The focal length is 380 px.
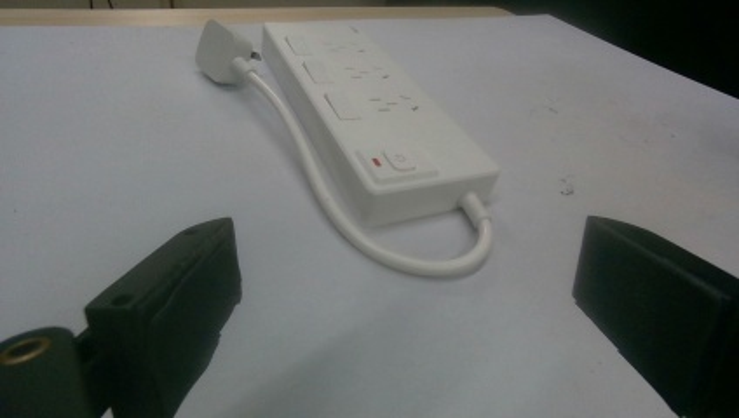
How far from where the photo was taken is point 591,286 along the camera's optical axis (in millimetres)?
80

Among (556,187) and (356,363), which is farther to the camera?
(556,187)

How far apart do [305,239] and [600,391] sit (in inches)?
5.68

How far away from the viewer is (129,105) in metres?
0.238

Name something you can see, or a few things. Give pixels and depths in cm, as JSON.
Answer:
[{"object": "white power strip", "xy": [375, 122], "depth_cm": 22.9}]

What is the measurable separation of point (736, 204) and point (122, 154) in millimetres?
429

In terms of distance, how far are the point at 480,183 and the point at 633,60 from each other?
18.94 inches

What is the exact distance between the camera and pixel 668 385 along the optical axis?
63mm

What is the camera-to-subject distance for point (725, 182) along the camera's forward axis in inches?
12.41

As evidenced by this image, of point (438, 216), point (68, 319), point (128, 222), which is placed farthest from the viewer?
point (438, 216)

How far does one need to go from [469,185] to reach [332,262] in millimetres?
89

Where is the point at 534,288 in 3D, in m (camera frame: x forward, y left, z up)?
(0.190, -0.083, -0.040)

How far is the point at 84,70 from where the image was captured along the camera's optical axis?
0.255m

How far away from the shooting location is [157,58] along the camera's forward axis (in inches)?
11.23

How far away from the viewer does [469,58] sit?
410 mm

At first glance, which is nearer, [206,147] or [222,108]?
[206,147]

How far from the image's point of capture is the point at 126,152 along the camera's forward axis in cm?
20.7

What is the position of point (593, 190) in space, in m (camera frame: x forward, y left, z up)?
(0.267, -0.159, 0.013)
